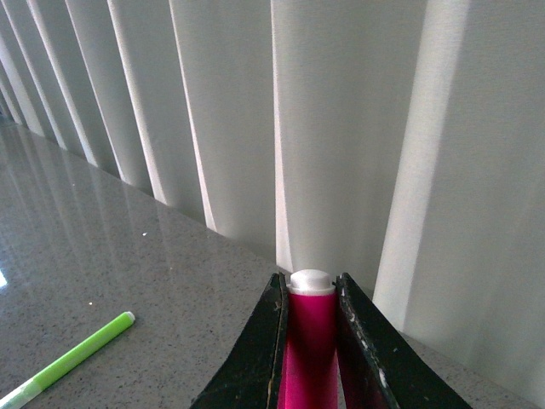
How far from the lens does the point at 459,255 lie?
0.296 meters

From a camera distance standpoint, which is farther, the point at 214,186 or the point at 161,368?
the point at 214,186

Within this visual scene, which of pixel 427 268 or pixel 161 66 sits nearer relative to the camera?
pixel 427 268

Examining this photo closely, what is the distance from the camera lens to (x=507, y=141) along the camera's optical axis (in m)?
0.243

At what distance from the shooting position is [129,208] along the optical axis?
607 mm

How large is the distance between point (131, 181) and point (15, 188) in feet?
0.846

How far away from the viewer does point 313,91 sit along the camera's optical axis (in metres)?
0.320

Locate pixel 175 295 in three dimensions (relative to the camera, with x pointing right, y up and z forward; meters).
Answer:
(-0.118, -0.105, 0.410)

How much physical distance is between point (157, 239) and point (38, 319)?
0.181 metres

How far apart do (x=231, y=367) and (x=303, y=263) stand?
0.367 meters

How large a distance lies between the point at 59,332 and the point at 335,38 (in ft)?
1.366

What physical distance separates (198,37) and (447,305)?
0.386 metres

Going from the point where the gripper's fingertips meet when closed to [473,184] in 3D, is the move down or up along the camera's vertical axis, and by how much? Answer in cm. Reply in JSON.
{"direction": "up", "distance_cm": 4.1}

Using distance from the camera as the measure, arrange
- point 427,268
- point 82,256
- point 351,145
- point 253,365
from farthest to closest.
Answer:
point 82,256
point 351,145
point 427,268
point 253,365

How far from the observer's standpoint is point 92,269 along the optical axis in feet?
1.523

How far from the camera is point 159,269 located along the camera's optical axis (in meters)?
0.454

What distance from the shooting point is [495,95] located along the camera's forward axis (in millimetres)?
224

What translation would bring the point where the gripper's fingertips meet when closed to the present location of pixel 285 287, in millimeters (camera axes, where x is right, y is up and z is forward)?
(-4, 2, -10)

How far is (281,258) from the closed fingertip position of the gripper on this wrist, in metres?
0.354

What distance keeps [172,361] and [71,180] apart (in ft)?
1.871

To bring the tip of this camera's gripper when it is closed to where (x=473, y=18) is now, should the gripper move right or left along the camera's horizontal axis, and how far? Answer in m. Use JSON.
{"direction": "right", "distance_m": 0.111}

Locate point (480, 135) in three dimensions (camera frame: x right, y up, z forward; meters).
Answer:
(0.147, 0.052, 0.239)

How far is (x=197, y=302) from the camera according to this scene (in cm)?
39.8

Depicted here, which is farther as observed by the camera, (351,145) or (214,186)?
(214,186)

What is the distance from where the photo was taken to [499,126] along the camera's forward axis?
23.6 cm

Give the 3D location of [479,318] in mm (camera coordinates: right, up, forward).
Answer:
(206, -109, 335)

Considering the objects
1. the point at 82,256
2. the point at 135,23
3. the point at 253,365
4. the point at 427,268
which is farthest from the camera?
the point at 82,256
